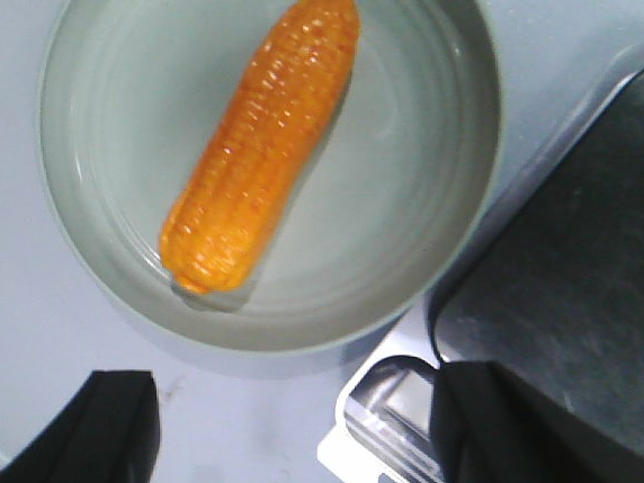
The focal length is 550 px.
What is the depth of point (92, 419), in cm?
9.2
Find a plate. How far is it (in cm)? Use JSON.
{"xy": [141, 73], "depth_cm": 25.5}
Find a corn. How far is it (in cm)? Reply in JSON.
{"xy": [221, 224], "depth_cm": 22.0}
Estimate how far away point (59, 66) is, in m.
0.246
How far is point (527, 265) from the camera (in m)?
0.209
